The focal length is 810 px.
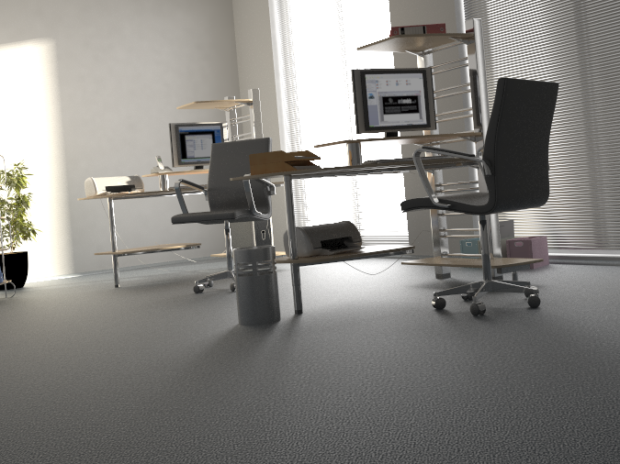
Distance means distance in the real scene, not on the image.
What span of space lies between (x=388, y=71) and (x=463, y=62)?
5.16 ft

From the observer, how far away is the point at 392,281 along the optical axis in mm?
5295

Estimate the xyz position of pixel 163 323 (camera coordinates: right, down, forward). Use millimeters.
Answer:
(-762, 474, 4358)

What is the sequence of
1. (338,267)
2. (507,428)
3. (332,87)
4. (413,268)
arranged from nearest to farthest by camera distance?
(507,428) → (413,268) → (338,267) → (332,87)

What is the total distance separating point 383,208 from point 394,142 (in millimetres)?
2389

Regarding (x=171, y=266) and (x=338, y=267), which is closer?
(x=338, y=267)

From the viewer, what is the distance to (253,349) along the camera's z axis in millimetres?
3350

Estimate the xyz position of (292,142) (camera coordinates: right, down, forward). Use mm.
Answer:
(-181, -936, 8509)

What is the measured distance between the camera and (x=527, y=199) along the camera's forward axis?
373cm

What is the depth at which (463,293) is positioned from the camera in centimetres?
414

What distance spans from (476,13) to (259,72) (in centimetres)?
327

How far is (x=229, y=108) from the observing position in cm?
747

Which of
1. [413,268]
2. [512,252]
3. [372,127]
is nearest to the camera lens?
[372,127]

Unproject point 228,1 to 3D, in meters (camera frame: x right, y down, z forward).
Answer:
(-0.91, -2.57, 9.03)

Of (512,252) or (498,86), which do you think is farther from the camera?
(512,252)

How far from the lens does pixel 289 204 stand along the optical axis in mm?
4195

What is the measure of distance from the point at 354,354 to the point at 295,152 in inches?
66.2

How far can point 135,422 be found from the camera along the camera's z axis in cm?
240

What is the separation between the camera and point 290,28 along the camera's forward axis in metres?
8.23

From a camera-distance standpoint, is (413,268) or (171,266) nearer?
(413,268)

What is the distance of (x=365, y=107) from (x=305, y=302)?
1.17 meters

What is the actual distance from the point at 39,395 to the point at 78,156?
561 centimetres

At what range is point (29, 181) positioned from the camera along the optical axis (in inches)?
313
